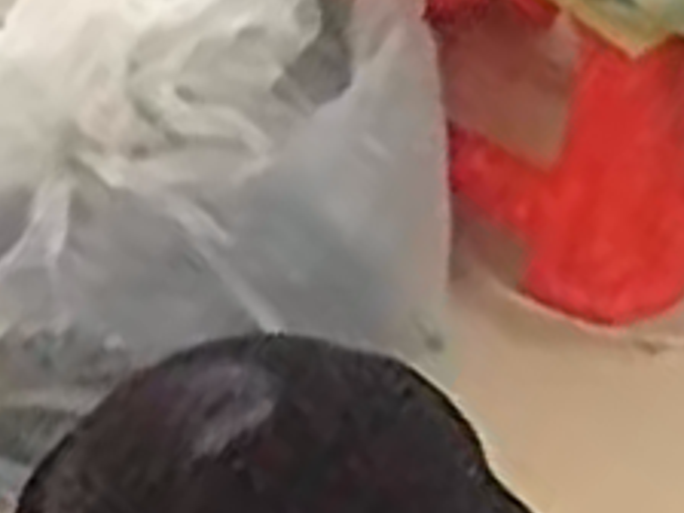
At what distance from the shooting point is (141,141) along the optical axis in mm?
1178

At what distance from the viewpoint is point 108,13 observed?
3.661 feet

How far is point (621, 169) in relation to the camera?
4.056ft

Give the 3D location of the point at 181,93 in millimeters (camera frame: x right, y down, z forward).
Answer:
(-91, -93, 1170)

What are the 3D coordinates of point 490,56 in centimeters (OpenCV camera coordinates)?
(10.2, -13.9, 143.5)

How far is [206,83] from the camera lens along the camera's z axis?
3.804 feet

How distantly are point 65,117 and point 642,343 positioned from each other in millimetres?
414

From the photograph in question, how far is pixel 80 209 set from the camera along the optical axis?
1.141 metres

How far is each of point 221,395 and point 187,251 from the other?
0.636 m

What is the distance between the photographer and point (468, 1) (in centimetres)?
139.4

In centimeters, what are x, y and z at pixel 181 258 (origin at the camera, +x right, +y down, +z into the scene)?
(-8.8, 0.1, 112.6)

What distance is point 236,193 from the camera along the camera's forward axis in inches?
44.84

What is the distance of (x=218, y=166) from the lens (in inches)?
44.94

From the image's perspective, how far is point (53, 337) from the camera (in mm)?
1078

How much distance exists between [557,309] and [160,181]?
1.039 ft
